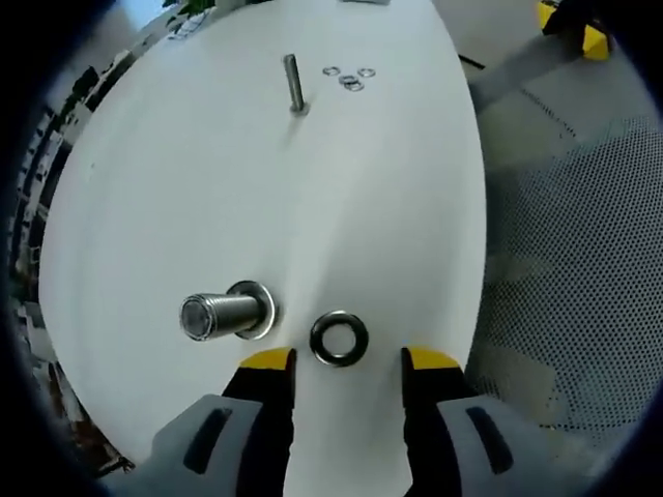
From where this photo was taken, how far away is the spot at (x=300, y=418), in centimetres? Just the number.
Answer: 12.3
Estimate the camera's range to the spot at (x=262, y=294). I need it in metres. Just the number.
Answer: 0.126
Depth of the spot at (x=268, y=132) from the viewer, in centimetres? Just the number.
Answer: 16.4
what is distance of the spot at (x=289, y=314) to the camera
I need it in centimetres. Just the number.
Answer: 13.8
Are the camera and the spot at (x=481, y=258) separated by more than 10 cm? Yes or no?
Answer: yes
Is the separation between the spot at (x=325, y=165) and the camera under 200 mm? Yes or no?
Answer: yes
